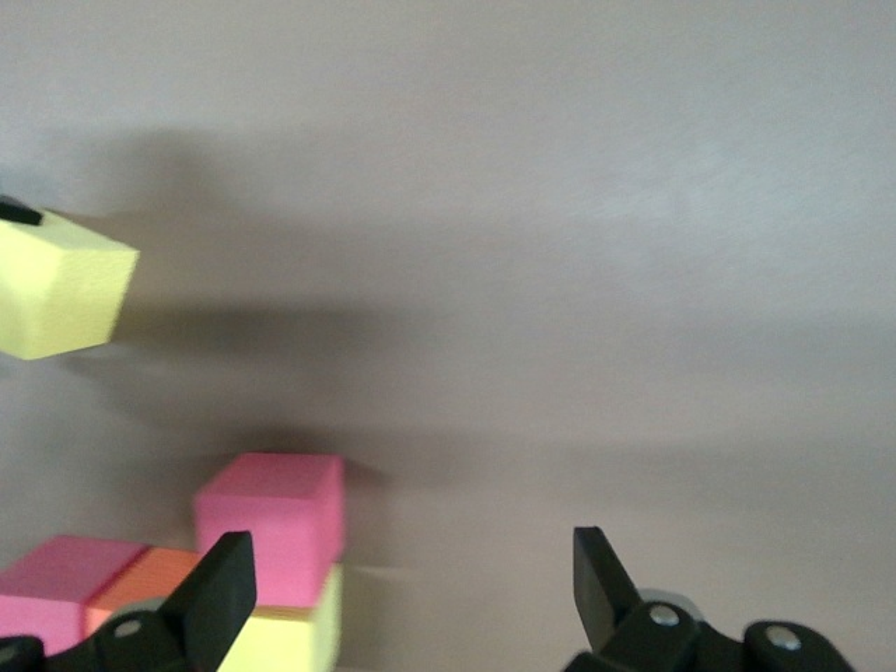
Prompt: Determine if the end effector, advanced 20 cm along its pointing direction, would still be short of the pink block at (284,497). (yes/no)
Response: No.

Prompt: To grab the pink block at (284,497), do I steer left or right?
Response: Left.

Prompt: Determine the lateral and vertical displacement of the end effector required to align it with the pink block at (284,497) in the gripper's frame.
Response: Left 7.1 cm; down 3.1 cm.

